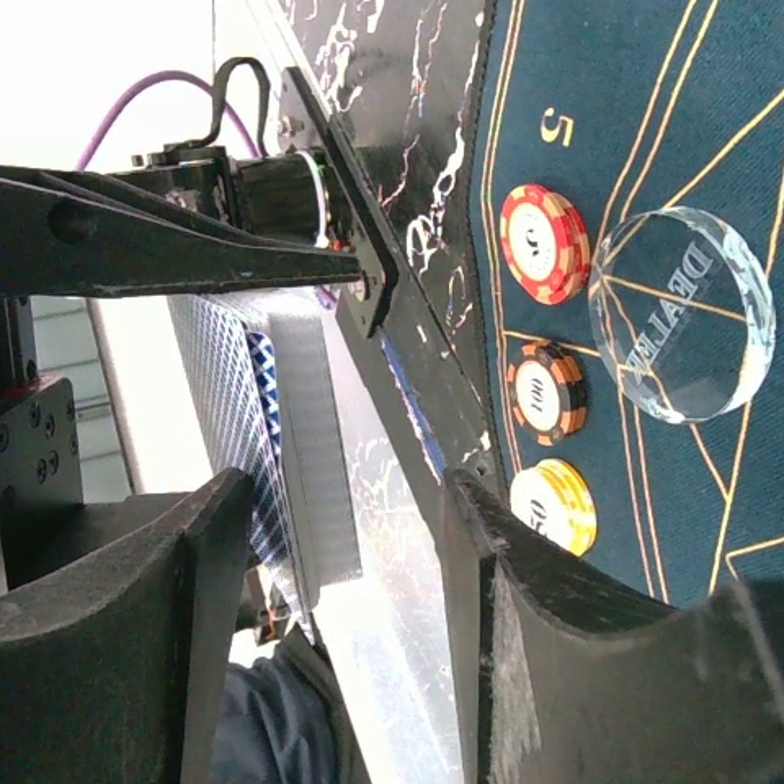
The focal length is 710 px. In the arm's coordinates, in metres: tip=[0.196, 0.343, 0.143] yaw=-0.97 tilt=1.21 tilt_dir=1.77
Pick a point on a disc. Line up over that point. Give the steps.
Disc: pixel (543, 232)
Where the gripper would land: (746, 383)
Offset right in the image ≈ -0.088 m
Offset up in the image ≈ 0.019 m
Image right, in the arm's axes = (cos(yaw), sin(yaw)) = (cos(-0.97), sin(-0.97)) = (0.565, -0.825)
Image up, in the arm's axes = (-sin(yaw), cos(yaw)) = (0.825, 0.565)
Move = offset right × image right + offset up × image up = -0.088 × (0.565, -0.825) + 0.019 × (0.825, 0.565) = (-0.034, 0.083) m
Goal = tip + move = (0.196, 0.343) + (-0.034, 0.083) = (0.162, 0.426) m
Length of the move = √((-0.034)² + 0.083²) = 0.090 m
Lined up already (within 0.02 m)? 0.090 ≥ 0.02, so no
